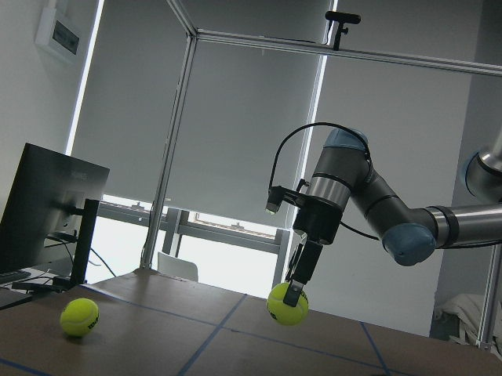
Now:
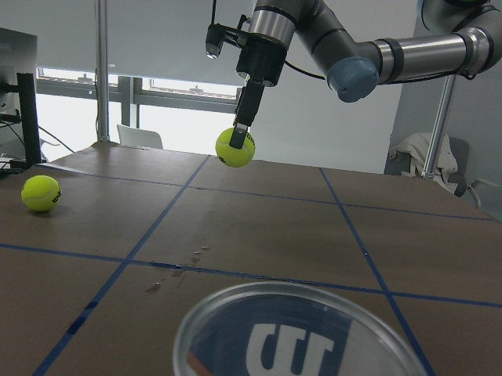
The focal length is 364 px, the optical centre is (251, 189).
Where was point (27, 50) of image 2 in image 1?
[99, 180]
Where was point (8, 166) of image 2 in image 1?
[50, 282]
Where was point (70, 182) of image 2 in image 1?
[107, 308]
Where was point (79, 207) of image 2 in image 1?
[112, 337]
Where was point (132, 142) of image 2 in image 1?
[169, 271]
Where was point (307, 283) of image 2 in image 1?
out of view
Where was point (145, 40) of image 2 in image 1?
[198, 179]
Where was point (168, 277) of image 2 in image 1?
out of view
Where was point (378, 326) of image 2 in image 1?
out of view
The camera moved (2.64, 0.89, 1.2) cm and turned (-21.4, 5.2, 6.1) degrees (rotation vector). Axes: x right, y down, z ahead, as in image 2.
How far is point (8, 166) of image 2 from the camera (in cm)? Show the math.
Match in image 1: (50, 282)
Lens distortion: small
Corrected for the turn = (50, 282) rotated by (21.4, -5.2, -6.1) degrees = (17, 168)
Parallax in x = 17 - 8 = 9 px, too small to triangulate
Depth by eye ≈ 124.3 cm
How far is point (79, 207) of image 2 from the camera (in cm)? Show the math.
Match in image 1: (112, 337)
Lens distortion: small
Corrected for the turn = (112, 337) rotated by (21.4, -5.2, -6.1) degrees = (95, 211)
Parallax in x = 95 - 79 = 16 px
Pixels from centre = 95 - 251 = -156 px
Depth = (focal length · move right - pixels from centre · move ahead) / parallax = (364 · 2.64 - (-156) · 1.2) / 16 = (960.96 - (-187.2)) / 16 = 1148.16 / 16 = 71.8 cm
